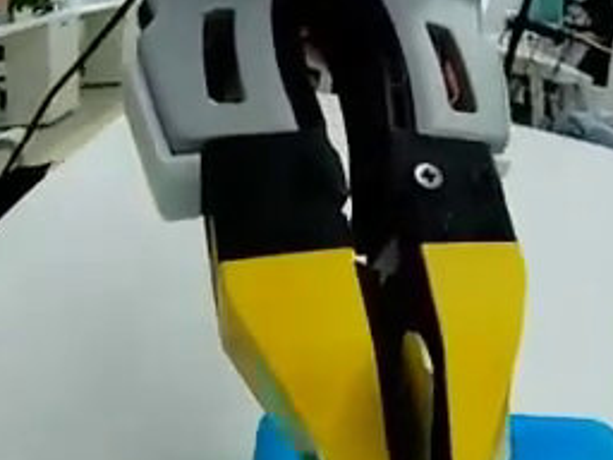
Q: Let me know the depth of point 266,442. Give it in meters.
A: 0.14
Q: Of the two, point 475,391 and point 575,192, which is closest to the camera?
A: point 475,391
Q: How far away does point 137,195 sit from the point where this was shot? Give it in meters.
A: 0.40
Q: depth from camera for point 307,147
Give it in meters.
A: 0.09
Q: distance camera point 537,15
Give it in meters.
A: 1.64
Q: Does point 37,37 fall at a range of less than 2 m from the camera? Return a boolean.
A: false
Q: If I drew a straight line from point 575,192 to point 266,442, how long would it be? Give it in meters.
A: 0.48
